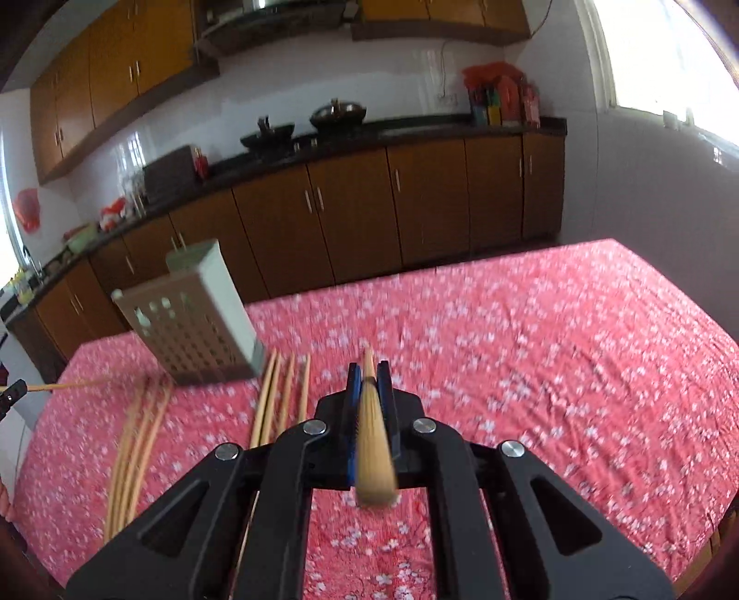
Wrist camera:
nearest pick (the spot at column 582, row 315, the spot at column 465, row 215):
spot at column 582, row 315
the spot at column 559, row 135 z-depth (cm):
124
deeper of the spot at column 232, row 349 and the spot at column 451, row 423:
spot at column 232, row 349
